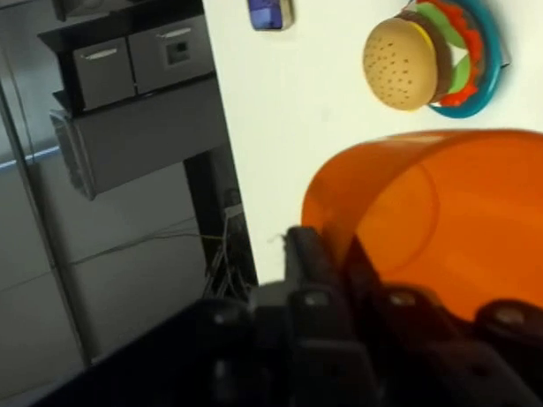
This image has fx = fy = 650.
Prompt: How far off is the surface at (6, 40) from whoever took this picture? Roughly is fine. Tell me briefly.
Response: The surface at (6, 40) sits about 271 centimetres away.

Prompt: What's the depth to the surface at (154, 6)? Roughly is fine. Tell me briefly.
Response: Roughly 258 centimetres.

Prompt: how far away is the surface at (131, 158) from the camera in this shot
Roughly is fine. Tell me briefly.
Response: About 247 centimetres.

